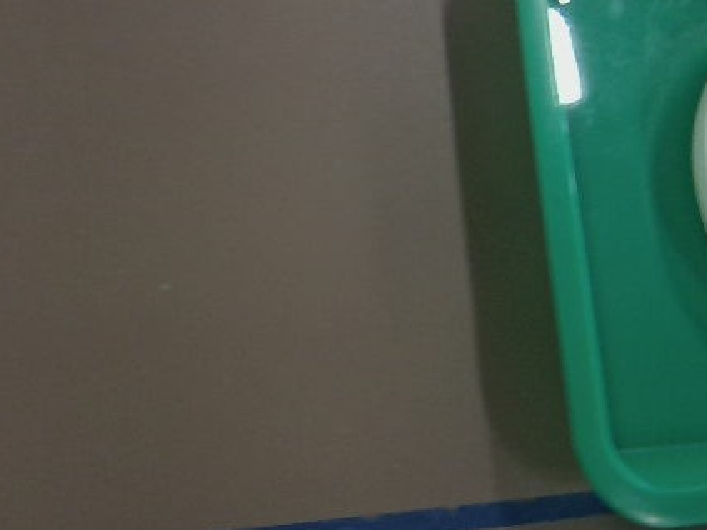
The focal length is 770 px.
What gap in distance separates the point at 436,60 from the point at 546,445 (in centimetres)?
16.6

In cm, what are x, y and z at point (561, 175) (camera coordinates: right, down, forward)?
(7.9, -3.4, 29.9)

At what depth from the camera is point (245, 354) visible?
0.964ft

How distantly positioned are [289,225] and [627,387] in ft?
0.511

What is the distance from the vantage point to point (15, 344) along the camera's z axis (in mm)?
271

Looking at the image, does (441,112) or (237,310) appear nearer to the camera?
(237,310)

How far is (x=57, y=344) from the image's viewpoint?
0.275m

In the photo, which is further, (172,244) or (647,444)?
(647,444)

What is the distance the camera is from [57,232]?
10.97 inches

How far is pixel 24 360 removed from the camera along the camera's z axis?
27.1cm

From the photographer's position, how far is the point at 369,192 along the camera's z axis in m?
0.314

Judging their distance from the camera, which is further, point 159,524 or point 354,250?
point 354,250

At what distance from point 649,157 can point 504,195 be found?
7.3 centimetres

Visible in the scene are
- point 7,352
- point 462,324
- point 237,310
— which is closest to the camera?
point 7,352

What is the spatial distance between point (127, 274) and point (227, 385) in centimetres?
5.6

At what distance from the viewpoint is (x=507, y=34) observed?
0.340 m

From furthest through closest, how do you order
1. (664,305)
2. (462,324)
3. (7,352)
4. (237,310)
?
(664,305), (462,324), (237,310), (7,352)

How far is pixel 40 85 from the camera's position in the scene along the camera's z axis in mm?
282

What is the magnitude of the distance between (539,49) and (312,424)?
0.170 metres

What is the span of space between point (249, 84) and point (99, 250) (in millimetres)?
88

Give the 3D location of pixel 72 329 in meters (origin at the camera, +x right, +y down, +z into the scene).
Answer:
(-0.102, 0.023, 0.277)

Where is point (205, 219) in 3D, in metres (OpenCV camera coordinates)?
(-0.057, -0.018, 0.295)

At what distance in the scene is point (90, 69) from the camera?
0.287m
